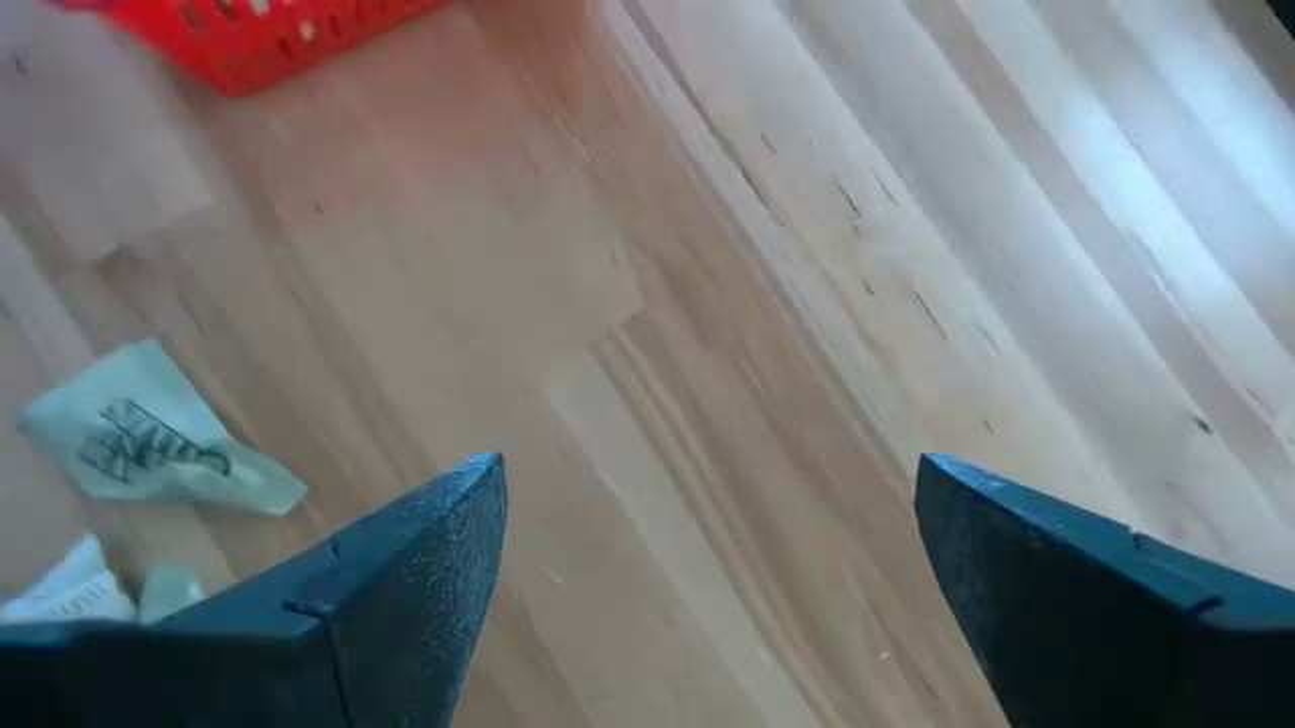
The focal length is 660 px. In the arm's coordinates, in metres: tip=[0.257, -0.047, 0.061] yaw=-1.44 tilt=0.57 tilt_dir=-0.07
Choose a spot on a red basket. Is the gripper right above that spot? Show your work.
Red basket: pixel (245, 41)
Where the gripper would land: (658, 486)
Gap right in the image ≈ -0.104 m
Gap up in the image ≈ 0.104 m
Image right, in the arm's axes = (cos(yaw), sin(yaw)) = (cos(-1.44), sin(-1.44)) = (0.130, -0.991)
Image up, in the arm's axes = (-sin(yaw), cos(yaw)) = (0.991, 0.130)
Move = gap right × image right + gap up × image up = -0.104 × (0.130, -0.991) + 0.104 × (0.991, 0.130) = (0.090, 0.117) m
Goal = tip + move = (0.257, -0.047) + (0.090, 0.117) = (0.347, 0.070) m
Distance to move = √(0.090² + 0.117²) = 0.148 m
Lined up (within 0.02 m)? 0.148 ≥ 0.02, so no
